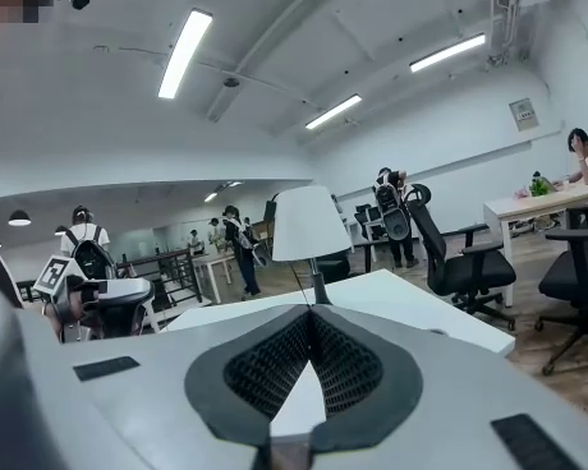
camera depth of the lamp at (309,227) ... 0.4m.
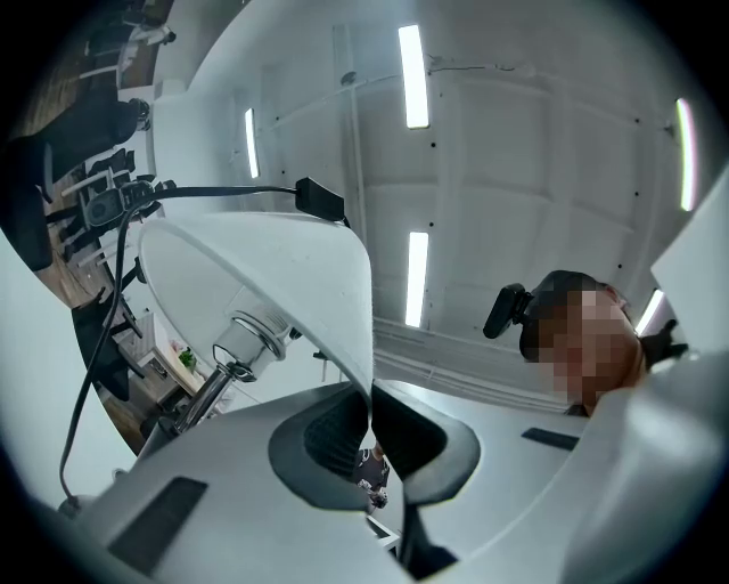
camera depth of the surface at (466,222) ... 2.0m.
